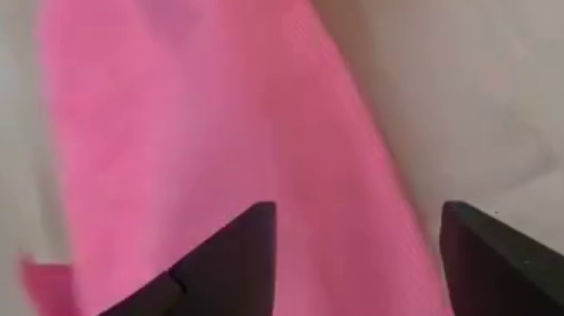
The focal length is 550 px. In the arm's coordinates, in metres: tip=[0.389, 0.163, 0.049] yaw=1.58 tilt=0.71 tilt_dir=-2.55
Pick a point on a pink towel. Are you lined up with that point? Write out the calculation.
Pink towel: pixel (212, 120)
Going straight down, the gripper lands at: (433, 229)
Error right in the picture ≈ -0.070 m
Error up in the picture ≈ 0.037 m
Picture right, in the arm's axes = (cos(yaw), sin(yaw)) = (cos(1.58), sin(1.58)) = (-0.009, 1.000)
Picture up, in the arm's axes = (-sin(yaw), cos(yaw)) = (-1.000, -0.009)
Move = error right · picture right + error up · picture up = -0.070 · (-0.009, 1.000) + 0.037 · (-1.000, -0.009) = (-0.036, -0.070) m
Goal = tip + move = (0.389, 0.163) + (-0.036, -0.070) = (0.353, 0.093) m
Length of the move = √((-0.036)² + (-0.070)²) = 0.079 m
Lined up (within 0.02 m)? 0.079 ≥ 0.02, so no
